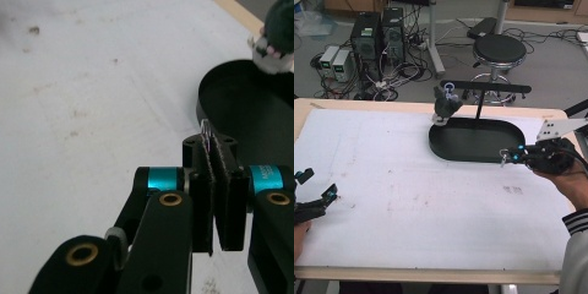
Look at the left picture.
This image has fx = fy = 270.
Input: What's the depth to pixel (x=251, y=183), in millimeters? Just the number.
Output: 79
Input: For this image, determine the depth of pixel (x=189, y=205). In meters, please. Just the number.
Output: 0.068
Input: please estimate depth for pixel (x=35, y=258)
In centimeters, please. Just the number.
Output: 24.8
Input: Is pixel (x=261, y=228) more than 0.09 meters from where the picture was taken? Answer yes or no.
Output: no
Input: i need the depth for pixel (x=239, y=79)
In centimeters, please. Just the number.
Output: 37.5
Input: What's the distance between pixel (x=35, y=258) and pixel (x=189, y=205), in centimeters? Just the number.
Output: 22.7
